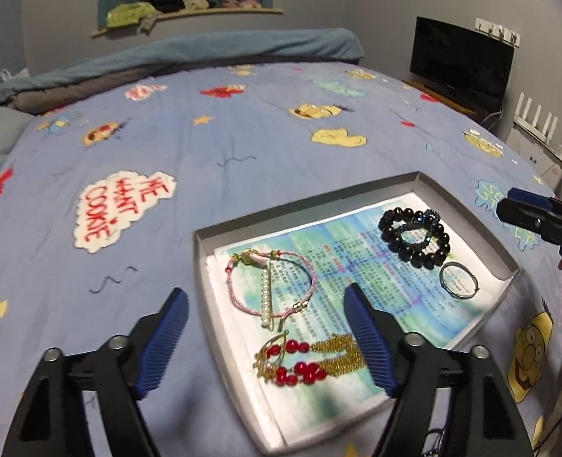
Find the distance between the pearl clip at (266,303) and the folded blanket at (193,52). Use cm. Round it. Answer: Around 105 cm, point to point.
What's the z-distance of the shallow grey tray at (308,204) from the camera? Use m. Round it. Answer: That's 0.26 m.
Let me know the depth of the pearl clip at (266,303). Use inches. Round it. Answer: I'd say 8 in.
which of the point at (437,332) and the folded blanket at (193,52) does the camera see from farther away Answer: The folded blanket at (193,52) lies farther out.
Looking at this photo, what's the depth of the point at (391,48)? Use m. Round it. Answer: Roughly 1.52 m from the viewpoint.
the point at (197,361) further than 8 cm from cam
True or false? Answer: true
